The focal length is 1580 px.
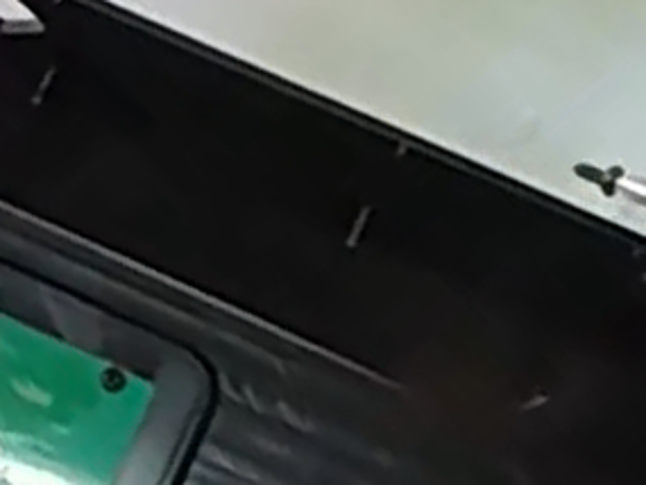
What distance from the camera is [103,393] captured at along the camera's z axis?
33.6cm

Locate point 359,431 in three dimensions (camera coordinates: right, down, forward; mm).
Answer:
(8, 42, 354)

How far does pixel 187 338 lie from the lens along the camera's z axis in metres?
0.350

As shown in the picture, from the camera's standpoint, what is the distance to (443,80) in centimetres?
38.3

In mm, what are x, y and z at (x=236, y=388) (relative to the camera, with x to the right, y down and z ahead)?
(-19, 32, 349)

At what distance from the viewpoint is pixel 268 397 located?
0.351 m

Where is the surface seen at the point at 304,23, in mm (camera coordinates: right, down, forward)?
(-5, -52, 382)

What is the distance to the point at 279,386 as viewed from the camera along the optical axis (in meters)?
0.353

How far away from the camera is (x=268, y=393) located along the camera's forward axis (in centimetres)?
35.2

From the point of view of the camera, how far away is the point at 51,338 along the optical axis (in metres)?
0.338

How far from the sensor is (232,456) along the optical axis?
345mm

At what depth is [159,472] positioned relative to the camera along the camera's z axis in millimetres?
337
